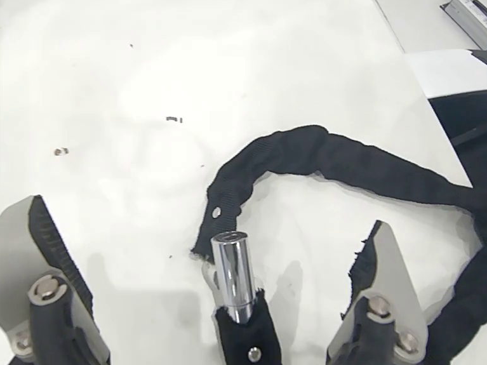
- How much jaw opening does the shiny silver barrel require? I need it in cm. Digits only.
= 1.7
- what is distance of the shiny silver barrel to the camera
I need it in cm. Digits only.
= 14.5
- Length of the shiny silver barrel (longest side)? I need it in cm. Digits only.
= 4.6
